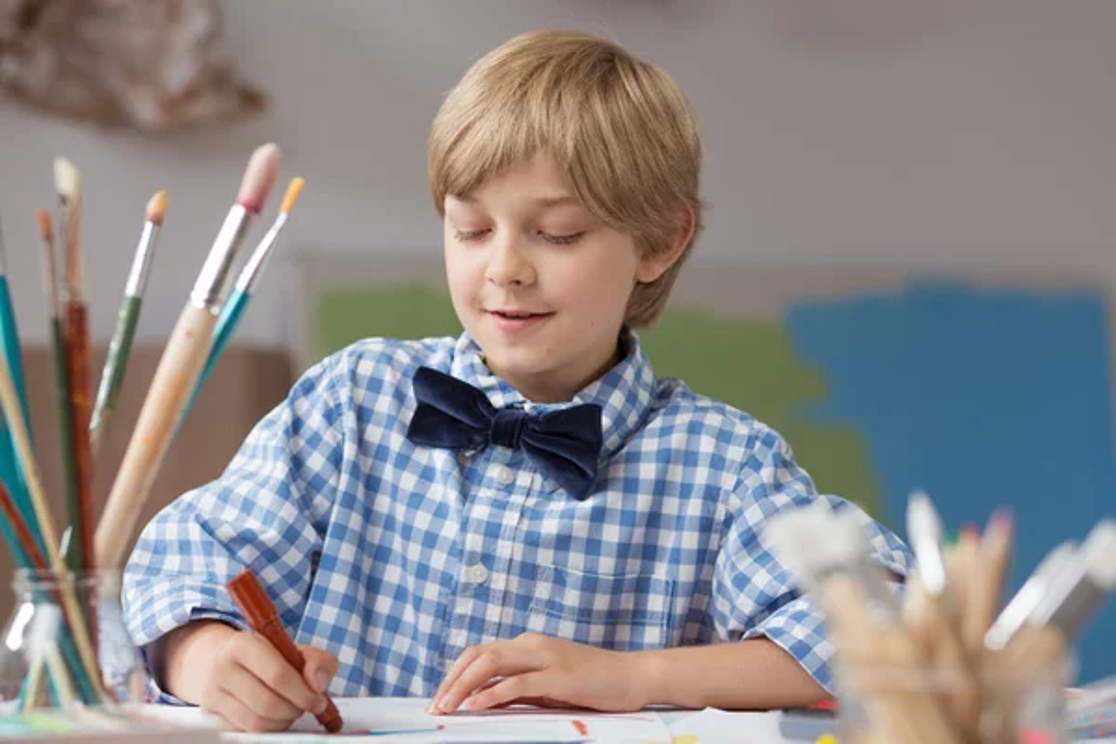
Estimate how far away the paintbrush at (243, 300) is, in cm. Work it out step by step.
Opposite edges: (302, 178), (185, 412)
Physical size across the view: about 11.1 cm
Size in pixels = sqrt((302 - 185)^2 + (412 - 178)^2) = 262 px
Focal length: about 2480 px
Distance = focal length * physical size / size in pixels = 2480 * 11.1 / 262 = 105.1 cm
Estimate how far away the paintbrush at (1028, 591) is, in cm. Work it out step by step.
Opposite edges: (1074, 542), (989, 648)
Physical size across the view: about 4.7 cm
Size in pixels = sqrt((1074 - 989)^2 + (648 - 542)^2) = 136 px
Distance = focal length * physical size / size in pixels = 2480 * 4.7 / 136 = 85.7 cm
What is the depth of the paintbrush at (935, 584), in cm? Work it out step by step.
Opposite edges: (925, 492), (966, 667)
Physical size across the view: about 5.8 cm
Size in pixels = sqrt((966 - 925)^2 + (667 - 492)^2) = 180 px
Distance = focal length * physical size / size in pixels = 2480 * 5.8 / 180 = 79.9 cm
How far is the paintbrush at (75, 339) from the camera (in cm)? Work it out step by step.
Opposite edges: (67, 160), (86, 570)
Physical size across the view: about 16.6 cm
Size in pixels = sqrt((86 - 67)^2 + (570 - 160)^2) = 410 px
Distance = focal length * physical size / size in pixels = 2480 * 16.6 / 410 = 100.4 cm
